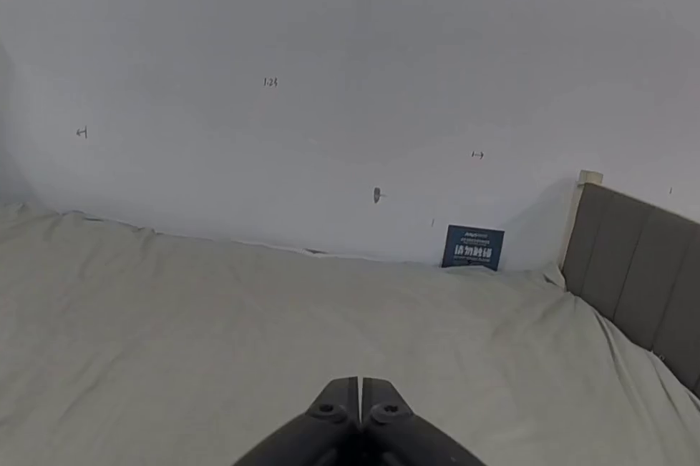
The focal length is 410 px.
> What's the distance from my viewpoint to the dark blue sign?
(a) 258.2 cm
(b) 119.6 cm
b
